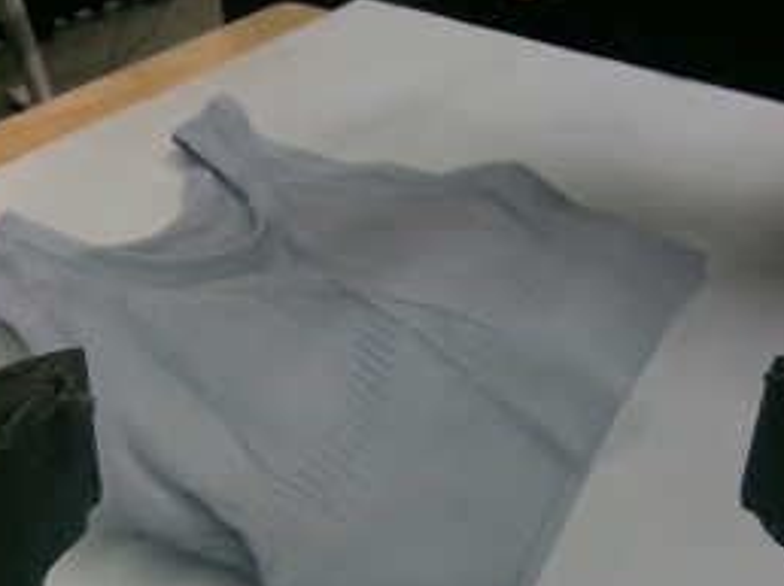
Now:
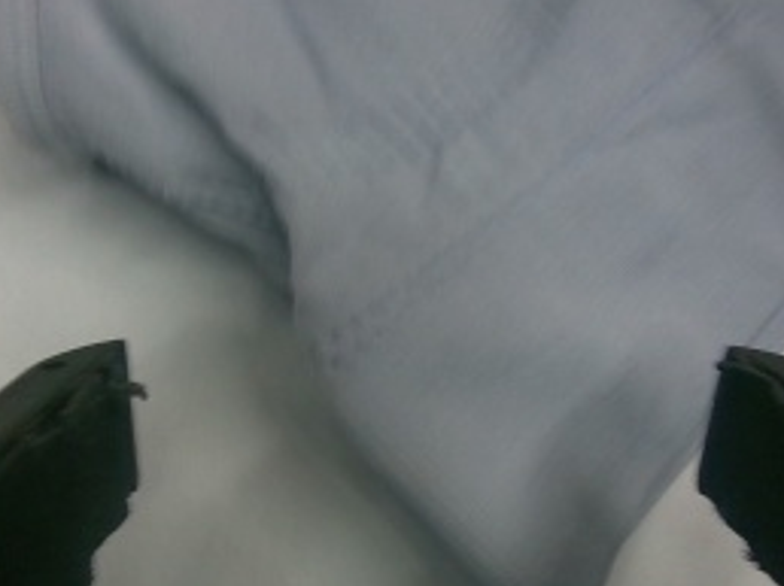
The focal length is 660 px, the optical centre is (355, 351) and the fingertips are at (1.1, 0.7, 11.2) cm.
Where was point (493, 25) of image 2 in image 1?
[344, 407]
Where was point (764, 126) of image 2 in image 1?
[507, 421]
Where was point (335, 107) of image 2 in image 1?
[267, 482]
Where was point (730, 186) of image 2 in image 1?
[494, 460]
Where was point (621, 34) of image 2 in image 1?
[412, 393]
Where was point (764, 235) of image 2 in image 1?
[524, 481]
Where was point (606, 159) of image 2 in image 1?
[418, 465]
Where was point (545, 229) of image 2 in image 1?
[392, 514]
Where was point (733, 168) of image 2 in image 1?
[493, 449]
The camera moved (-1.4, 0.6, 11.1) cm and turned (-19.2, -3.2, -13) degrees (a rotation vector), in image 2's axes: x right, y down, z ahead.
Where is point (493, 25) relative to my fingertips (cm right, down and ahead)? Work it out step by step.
Match in image 1: (344, 407)
Lens distortion: small
Corrected for the turn = (344, 407) rotated by (19.2, 3.2, 13) degrees = (394, 184)
Shift in y = 184 - 25 = 159 px
Pixels from centre = 184 - 351 = -167 px
Depth = (focal length × move down - pixels from centre × move ahead) / shift = (660 × 0.6 - (-167) × 11.1) / 159 = (396 - (-1853.7)) / 159 = 2249.7 / 159 = 14.1 cm
Right of the camera = (x - centre x) × depth / focal length = (493 - 355) × 14.1 / 660 = 2.9 cm
Down from the camera = (y - centre y) × depth / focal length = (25 - 351) × 14.1 / 660 = -7.0 cm
From the fingertips = (right, down, depth) - fingertips = (2.9, -7.0, 14.1) - (1.1, 0.7, 11.2) = (1.8, -7.7, 2.9) cm
Between the fingers? no
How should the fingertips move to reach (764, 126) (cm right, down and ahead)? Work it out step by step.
Match in image 1: (507, 421)
Lens distortion: small
Corrected for the turn = (507, 421) rotated by (19.2, 3.2, 13) degrees = (554, 236)
Shift in x = 554 - 764 = -210 px
Pixels from centre = 554 - 355 = 199 px
Depth = (focal length × move right - pixels from centre × move ahead) / shift = (660 × (-1.4) - 199 × 11.1) / (-210) = (-924 - 2208.9) / (-210) = -3132.9 / (-210) = 14.9 cm
Right of the camera = (x - centre x) × depth / focal length = (764 - 355) × 14.9 / 660 = 9.2 cm
Down from the camera = (y - centre y) × depth / focal length = (126 - 351) × 14.9 / 660 = -5.1 cm
From the fingertips = (right, down, depth) - fingertips = (9.2, -5.1, 14.9) - (1.1, 0.7, 11.2) = (8.1, -5.8, 3.7) cm
Between the fingers? no
